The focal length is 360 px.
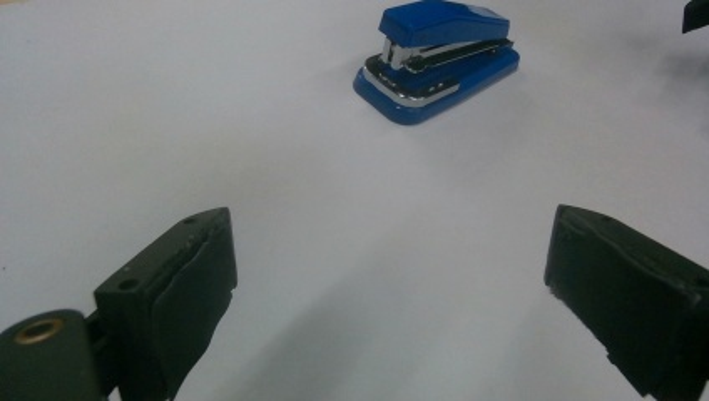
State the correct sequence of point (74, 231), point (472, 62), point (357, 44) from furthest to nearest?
point (357, 44) → point (472, 62) → point (74, 231)

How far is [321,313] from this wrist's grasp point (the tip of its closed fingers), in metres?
0.06

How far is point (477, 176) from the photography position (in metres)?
0.21

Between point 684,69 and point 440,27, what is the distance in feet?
0.88

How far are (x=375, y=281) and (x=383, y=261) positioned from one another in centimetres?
1.1

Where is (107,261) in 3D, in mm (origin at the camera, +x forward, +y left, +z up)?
(150, 103, -25)

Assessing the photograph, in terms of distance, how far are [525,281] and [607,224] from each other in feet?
0.31

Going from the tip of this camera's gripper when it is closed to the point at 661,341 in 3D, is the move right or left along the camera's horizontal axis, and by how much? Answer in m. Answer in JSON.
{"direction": "right", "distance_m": 0.045}

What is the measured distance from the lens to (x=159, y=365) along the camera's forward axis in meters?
0.06

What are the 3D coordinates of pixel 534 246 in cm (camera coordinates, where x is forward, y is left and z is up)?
(17.9, -8.9, -2.3)

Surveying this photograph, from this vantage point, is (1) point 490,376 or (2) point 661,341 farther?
(1) point 490,376

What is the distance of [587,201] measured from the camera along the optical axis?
0.20 m

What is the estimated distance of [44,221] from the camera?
0.16 m

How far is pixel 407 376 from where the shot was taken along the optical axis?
0.445ft

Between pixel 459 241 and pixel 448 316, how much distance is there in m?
0.04

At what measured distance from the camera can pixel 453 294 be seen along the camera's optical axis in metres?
0.16

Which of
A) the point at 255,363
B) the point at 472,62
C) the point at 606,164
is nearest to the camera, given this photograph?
the point at 255,363

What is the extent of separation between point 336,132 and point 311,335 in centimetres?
11.8

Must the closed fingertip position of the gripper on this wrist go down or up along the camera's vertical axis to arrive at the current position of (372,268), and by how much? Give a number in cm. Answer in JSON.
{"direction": "down", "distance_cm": 2.3}

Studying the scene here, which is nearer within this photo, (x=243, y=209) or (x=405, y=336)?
(x=405, y=336)

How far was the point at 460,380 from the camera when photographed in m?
0.14

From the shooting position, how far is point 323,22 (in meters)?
0.29

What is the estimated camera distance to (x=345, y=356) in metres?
0.14

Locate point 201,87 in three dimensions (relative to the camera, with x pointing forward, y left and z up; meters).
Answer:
(0.226, 0.096, 0.071)

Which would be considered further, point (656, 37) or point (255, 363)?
point (656, 37)

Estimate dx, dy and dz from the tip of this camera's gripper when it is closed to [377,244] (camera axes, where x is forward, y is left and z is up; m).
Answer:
(0.056, -0.001, -0.013)

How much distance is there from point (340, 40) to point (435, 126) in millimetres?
112
